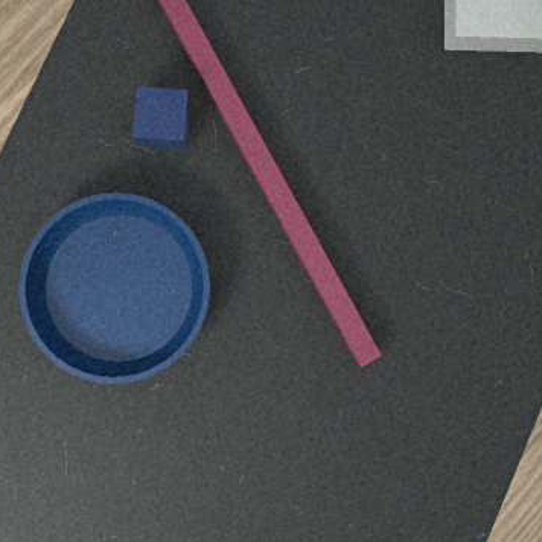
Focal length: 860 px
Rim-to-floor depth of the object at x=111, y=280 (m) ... 0.02
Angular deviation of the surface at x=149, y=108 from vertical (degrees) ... 90
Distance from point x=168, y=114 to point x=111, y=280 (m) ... 0.10
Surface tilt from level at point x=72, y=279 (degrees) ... 0
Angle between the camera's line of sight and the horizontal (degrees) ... 87
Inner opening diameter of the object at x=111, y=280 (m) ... 0.10
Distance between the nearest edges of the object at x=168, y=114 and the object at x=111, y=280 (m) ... 0.03
